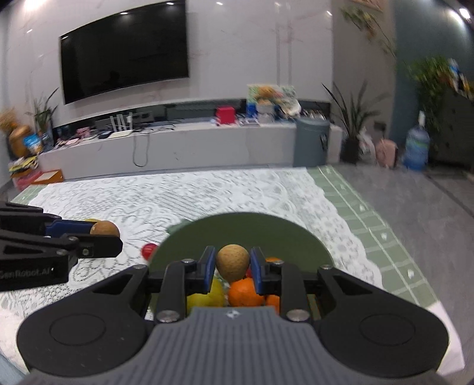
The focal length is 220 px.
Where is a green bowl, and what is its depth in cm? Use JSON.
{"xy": [237, 228], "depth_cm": 29.9}
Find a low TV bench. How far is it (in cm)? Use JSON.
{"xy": [177, 145], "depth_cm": 156.9}
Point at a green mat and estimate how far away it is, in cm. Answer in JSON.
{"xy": [370, 222], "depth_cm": 39.0}
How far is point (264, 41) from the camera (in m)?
1.42
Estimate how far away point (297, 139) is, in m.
1.46
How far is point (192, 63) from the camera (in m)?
1.49
